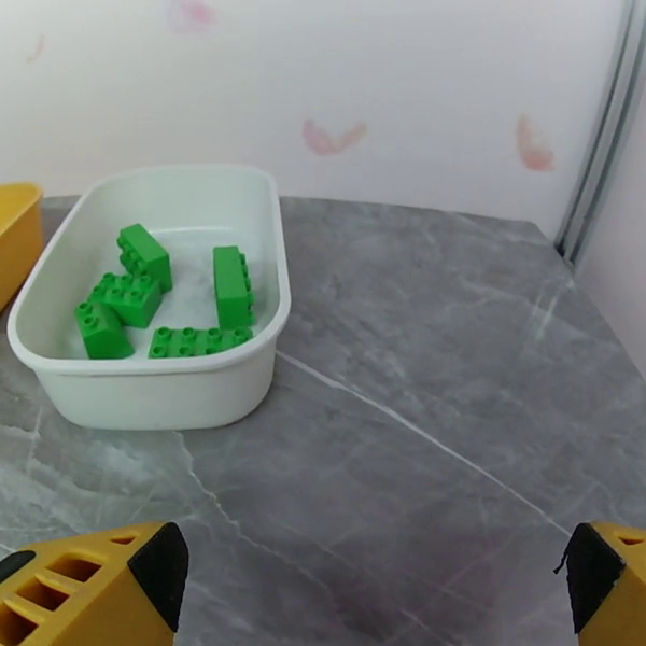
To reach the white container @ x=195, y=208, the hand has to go left.
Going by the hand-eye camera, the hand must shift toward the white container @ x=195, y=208 up.
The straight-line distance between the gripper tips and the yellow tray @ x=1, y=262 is 34.0 cm.
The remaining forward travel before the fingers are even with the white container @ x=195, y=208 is 32.0 cm.
